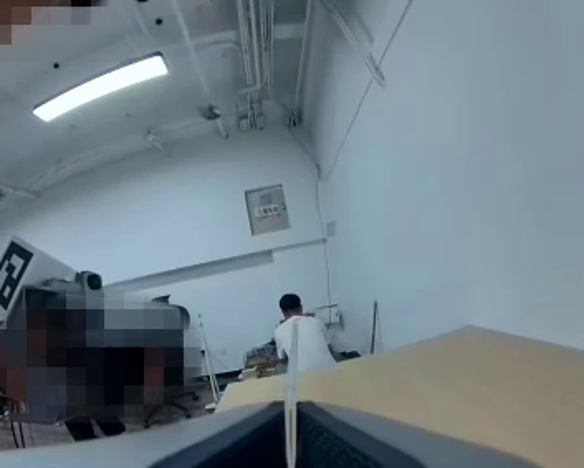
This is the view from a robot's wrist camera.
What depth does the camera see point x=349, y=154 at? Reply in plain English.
Point x=349, y=154 appears at a camera distance of 1934 mm.
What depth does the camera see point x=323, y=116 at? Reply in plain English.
Point x=323, y=116 appears at a camera distance of 2378 mm.
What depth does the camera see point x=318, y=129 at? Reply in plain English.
Point x=318, y=129 appears at a camera distance of 2641 mm.
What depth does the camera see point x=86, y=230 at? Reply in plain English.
Point x=86, y=230 appears at a camera distance of 2793 mm.
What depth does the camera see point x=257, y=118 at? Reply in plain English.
Point x=257, y=118 appears at a camera distance of 2902 mm.
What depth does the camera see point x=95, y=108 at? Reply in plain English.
Point x=95, y=108 appears at a camera distance of 2267 mm.
